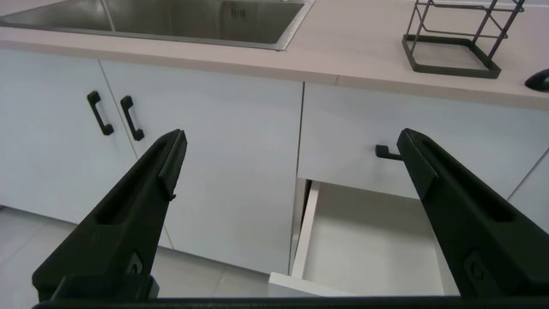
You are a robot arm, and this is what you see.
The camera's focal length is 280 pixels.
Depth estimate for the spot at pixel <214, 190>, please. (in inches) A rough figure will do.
26 in
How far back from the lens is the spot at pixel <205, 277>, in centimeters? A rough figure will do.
93 cm
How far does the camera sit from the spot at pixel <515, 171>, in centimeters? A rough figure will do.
45 cm
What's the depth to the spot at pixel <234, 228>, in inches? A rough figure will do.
29 in
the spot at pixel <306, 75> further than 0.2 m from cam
yes
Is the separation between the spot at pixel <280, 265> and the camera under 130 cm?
yes
